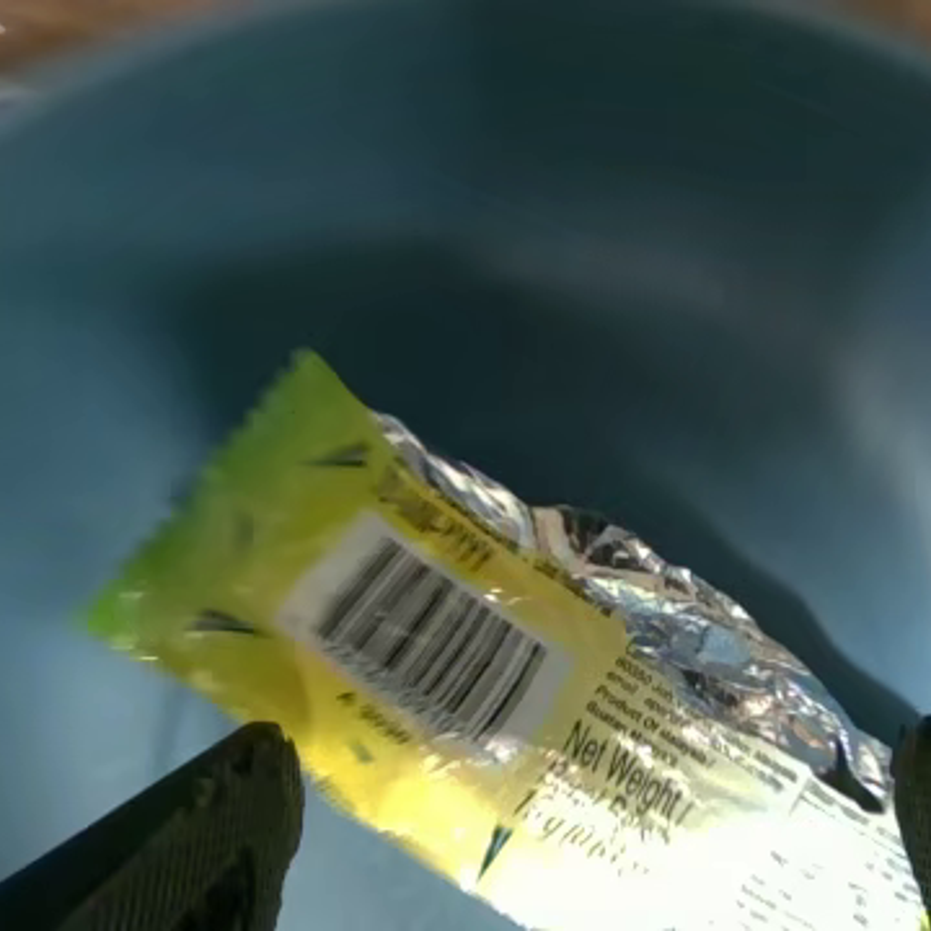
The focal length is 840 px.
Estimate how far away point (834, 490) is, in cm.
13.9
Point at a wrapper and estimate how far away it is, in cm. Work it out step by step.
Position in the image: (536, 699)
Edges: (437, 870), (647, 550)
Span in the image = √((647 − 437)² + (870 − 550)²) = 383 px
Actual span ≈ 4.7 cm
Distance from the camera = focal length × actual span ÷ span in the image = 840 × 4.7 ÷ 383 = 10.3 cm
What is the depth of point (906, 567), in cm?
14.1
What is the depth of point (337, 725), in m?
0.098
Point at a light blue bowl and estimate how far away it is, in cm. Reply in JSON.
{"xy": [668, 241], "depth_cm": 13.0}
